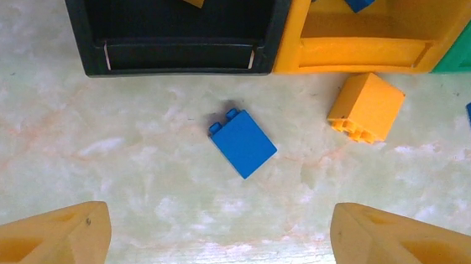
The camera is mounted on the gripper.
Operator: Is the small blue brick at (243,143) too wide for gripper fingers that max out at 2.8 inches? (Y/N)
Robot: N.
Operator: Which horizontal direction does the tilted orange brick at (365,108) take toward the small blue brick at (243,143) in this image, right or left?
Robot: left
